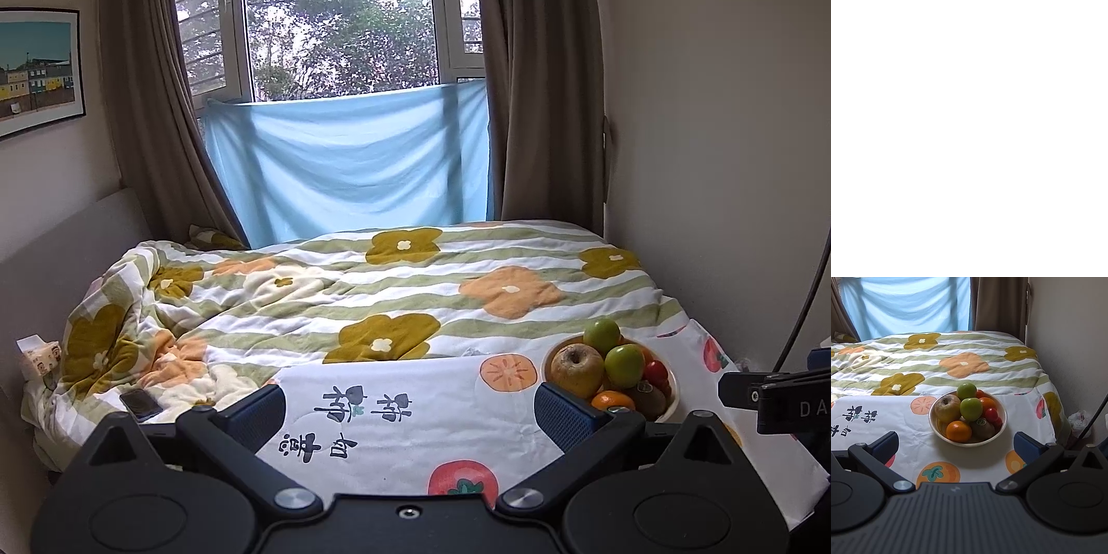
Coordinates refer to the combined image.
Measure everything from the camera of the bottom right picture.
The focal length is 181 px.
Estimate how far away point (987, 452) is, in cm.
40.3
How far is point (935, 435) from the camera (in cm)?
45.0
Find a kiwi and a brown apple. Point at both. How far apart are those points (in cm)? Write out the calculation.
Kiwi: at (983, 427), depth: about 41.2 cm
Brown apple: at (947, 408), depth: about 43.7 cm
Gap across the image: about 9.4 cm
Depth gap = 43.7 - 41.2 = 2.5 cm
Total distance = sqrt(gap across the image^2 + depth gap^2) = sqrt(9.4^2 + 2.5^2) = 9.7 cm
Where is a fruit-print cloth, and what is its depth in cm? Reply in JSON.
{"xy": [904, 421], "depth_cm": 49.2}
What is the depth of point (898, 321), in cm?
167.0
